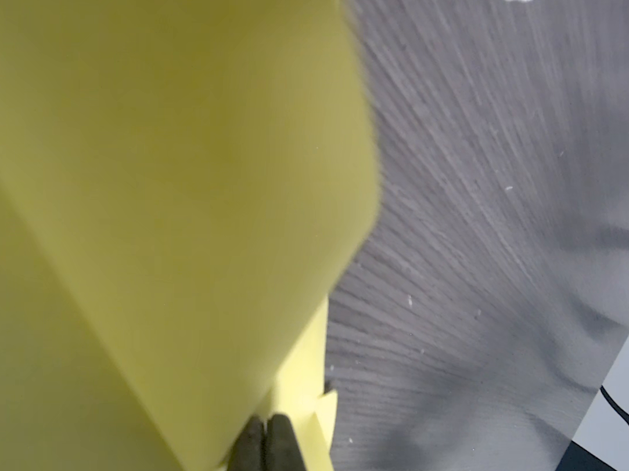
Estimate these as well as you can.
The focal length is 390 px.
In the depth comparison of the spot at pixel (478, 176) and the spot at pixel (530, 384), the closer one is the spot at pixel (478, 176).
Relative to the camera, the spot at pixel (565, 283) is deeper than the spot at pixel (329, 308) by 15.8 cm.
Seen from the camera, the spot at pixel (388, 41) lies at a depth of 8.2 cm.
